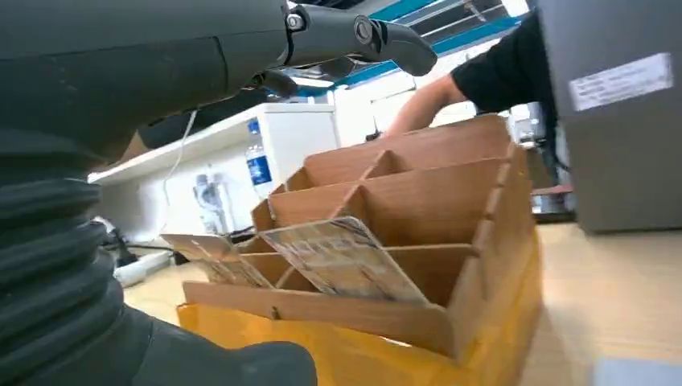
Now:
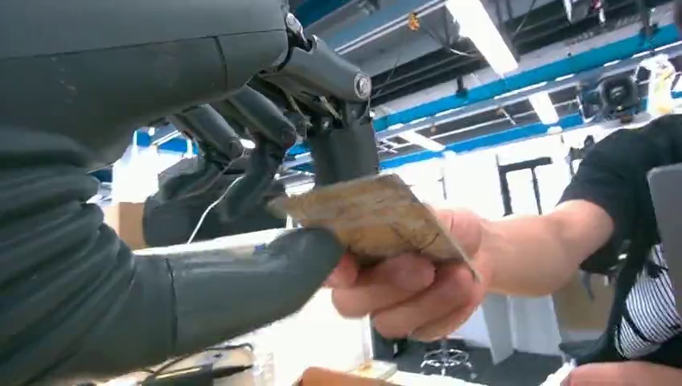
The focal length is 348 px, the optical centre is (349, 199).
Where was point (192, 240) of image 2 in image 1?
[187, 134]
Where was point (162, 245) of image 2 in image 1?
[158, 146]
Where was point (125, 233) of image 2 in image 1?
hidden
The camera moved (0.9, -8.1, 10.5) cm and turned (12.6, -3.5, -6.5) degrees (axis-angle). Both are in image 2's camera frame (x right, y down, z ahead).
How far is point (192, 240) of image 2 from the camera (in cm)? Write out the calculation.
Same point in image 1: (187, 134)
Lens distortion: small
With the camera's turn undone = (187, 134) rotated by (-12.6, 3.5, 6.5) degrees = (219, 196)
Parallax in y = 196 − 240 = -44 px
Pixels from centre = 196 − 199 = -3 px
Depth = (focal length × move down − pixels from centre × move ahead) / parallax = (348 × (-8.1) − (-3) × 10.5) / (-44) = (-2818.8 − (-31.5)) / (-44) = -2787.3 / (-44) = 63.3 cm
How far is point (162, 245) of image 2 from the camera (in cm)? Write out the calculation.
Same point in image 1: (158, 146)
Lens distortion: small
With the camera's turn undone = (158, 146) rotated by (-12.6, 3.5, 6.5) degrees = (190, 204)
Parallax in y = 204 − 245 = -41 px
Pixels from centre = 204 − 199 = 5 px
Depth = (focal length × move down − pixels from centre × move ahead) / parallax = (348 × (-8.1) − 5 × 10.5) / (-41) = (-2818.8 − 52.5) / (-41) = -2871.3 / (-41) = 70.0 cm
